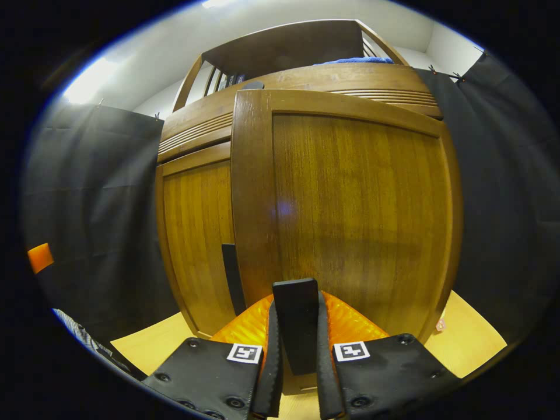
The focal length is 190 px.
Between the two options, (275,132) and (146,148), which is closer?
(275,132)

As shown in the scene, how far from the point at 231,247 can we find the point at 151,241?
102.3 cm

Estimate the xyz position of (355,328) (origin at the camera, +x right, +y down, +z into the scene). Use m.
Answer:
(0.039, 0.073, 0.076)

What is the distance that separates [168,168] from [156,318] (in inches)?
44.24

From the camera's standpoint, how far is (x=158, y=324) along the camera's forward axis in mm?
510

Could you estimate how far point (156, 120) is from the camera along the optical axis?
1017 mm

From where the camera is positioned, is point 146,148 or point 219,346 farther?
point 146,148

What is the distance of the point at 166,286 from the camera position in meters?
0.938

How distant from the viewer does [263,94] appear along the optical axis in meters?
0.149

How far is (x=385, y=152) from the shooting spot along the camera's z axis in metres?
0.148

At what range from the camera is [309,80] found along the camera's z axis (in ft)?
0.813

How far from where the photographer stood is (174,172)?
13.36 inches

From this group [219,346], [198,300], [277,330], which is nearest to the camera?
[219,346]

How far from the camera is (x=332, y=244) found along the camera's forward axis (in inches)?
5.92

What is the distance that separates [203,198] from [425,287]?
0.371 meters

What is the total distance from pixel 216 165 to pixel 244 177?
18.6 cm

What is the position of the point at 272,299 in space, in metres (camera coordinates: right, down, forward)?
(-0.007, 0.077, 0.127)

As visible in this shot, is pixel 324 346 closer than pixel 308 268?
Yes

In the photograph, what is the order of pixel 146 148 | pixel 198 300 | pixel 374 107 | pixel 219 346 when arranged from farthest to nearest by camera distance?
pixel 146 148 > pixel 198 300 > pixel 374 107 > pixel 219 346

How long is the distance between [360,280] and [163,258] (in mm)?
424

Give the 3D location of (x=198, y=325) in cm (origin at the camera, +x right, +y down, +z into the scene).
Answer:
(-22.8, 34.4, 37.2)

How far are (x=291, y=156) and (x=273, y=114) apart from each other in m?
0.051

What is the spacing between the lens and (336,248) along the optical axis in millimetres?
151
